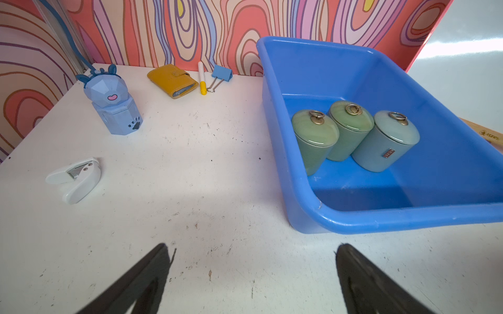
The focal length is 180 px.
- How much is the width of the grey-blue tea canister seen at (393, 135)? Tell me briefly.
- I'd put it at 70 mm.
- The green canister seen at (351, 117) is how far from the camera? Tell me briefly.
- I'd say 301 mm.
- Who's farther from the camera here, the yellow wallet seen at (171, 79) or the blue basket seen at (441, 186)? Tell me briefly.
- It would be the yellow wallet.
